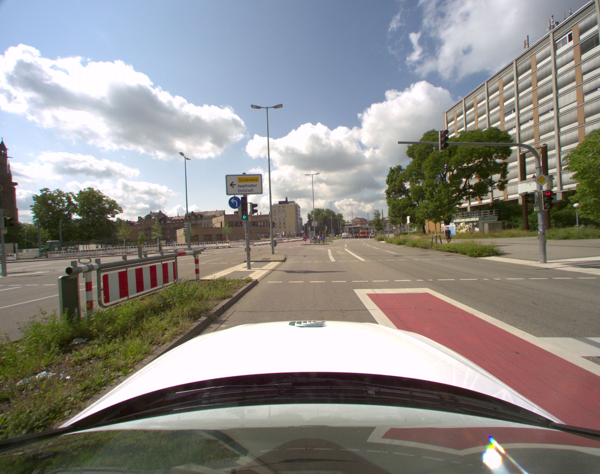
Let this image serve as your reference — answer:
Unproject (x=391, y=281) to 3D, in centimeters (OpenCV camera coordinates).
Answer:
(283, 147, 728)

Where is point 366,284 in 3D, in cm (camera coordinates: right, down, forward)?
(193, 149, 696)

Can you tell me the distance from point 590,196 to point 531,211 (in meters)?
29.2

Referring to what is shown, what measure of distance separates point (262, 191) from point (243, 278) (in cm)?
442

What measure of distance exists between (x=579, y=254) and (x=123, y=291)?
58.6ft

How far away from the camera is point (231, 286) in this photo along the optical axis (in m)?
6.55

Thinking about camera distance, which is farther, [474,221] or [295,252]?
[474,221]

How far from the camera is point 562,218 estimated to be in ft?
93.1

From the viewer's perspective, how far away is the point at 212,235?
54.2m

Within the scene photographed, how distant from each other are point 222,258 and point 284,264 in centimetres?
684

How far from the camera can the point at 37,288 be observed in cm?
765

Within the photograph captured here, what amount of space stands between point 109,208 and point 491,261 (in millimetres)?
97707

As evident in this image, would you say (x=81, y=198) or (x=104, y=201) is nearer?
(x=81, y=198)

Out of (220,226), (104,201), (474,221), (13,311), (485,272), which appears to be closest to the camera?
(13,311)

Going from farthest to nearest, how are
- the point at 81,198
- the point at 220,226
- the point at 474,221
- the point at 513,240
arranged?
the point at 81,198 → the point at 220,226 → the point at 474,221 → the point at 513,240

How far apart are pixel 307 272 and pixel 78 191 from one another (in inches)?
3682

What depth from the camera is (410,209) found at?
141 feet

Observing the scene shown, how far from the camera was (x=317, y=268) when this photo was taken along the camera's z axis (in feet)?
34.9

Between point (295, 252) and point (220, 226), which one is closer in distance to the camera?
point (295, 252)

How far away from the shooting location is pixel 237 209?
421 inches

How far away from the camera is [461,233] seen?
3049 cm

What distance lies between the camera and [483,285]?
250 inches

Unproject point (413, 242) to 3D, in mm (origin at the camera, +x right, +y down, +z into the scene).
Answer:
(11169, 670, 22898)
